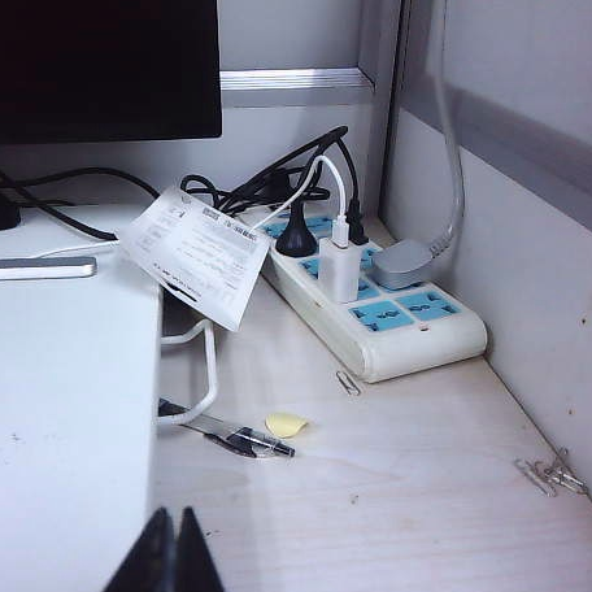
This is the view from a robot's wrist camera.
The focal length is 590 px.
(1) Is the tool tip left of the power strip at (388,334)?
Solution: yes
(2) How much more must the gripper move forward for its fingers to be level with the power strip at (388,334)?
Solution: 262 mm
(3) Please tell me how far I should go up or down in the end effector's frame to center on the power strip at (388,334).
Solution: 152 mm down
